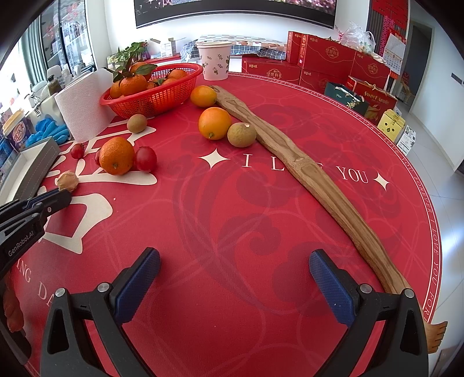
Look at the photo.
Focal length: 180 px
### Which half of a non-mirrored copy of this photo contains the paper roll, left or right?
Left.

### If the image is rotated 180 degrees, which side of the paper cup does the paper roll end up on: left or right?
Right.

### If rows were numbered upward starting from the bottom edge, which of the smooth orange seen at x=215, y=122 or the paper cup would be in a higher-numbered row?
The paper cup.

